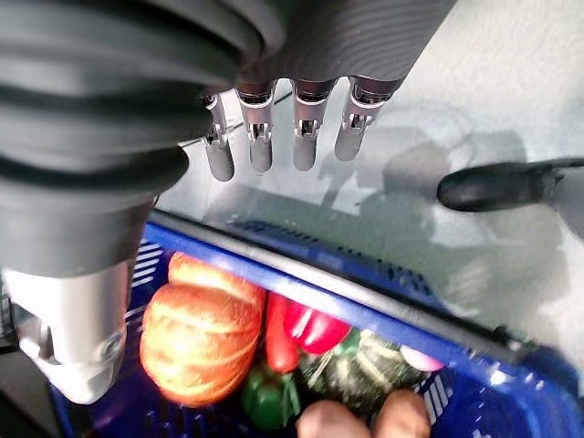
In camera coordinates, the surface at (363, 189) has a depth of 52 cm.
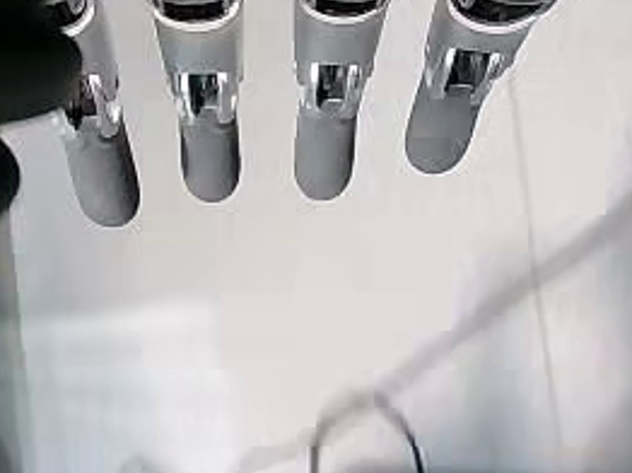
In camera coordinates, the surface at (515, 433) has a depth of 59 cm.
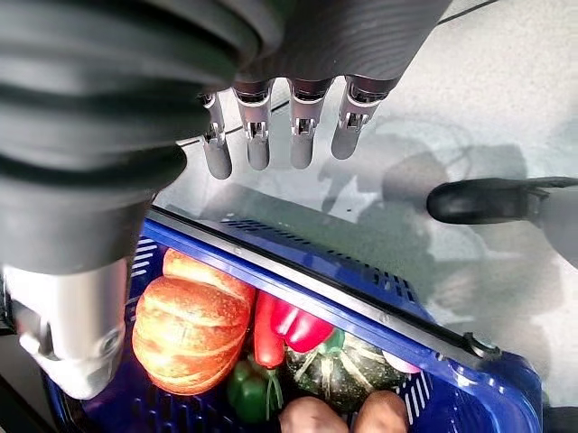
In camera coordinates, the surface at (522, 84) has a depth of 43 cm.
